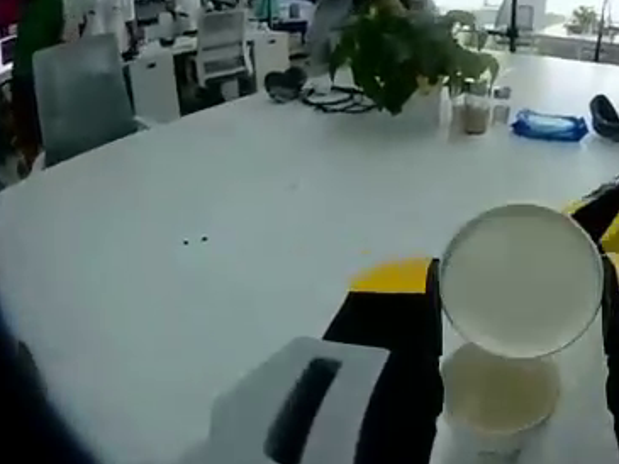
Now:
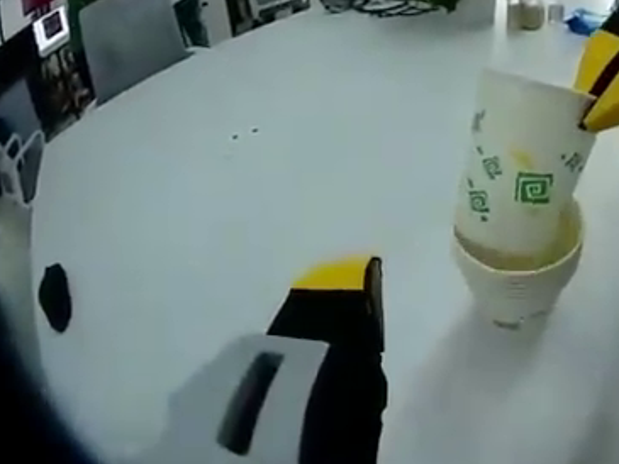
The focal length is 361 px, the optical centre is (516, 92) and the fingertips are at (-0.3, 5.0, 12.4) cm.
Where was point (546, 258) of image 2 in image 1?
[522, 418]
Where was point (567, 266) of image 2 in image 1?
[536, 425]
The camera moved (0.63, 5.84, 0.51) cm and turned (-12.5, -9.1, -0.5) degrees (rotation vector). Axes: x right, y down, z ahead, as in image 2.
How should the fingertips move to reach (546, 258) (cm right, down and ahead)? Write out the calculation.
Same point in image 1: (522, 418)
Lens distortion: too large to triangulate
Depth by eye ≈ 18.1 cm
Right of the camera ≈ 1.6 cm
Down from the camera ≈ 9.0 cm
Offset = (right, down, depth) - fingertips = (1.6, 9.0, 18.1) - (-0.3, 5.0, 12.4) = (1.9, 4.0, 5.7) cm
Is that point where the fingertips would close? no
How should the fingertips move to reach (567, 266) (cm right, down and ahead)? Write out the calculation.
Same point in image 1: (536, 425)
Lens distortion: too large to triangulate
Depth by eye ≈ 17.3 cm
Right of the camera ≈ 2.7 cm
Down from the camera ≈ 9.2 cm
Offset = (right, down, depth) - fingertips = (2.7, 9.2, 17.3) - (-0.3, 5.0, 12.4) = (3.0, 4.2, 4.9) cm
Is that point where the fingertips would close? no
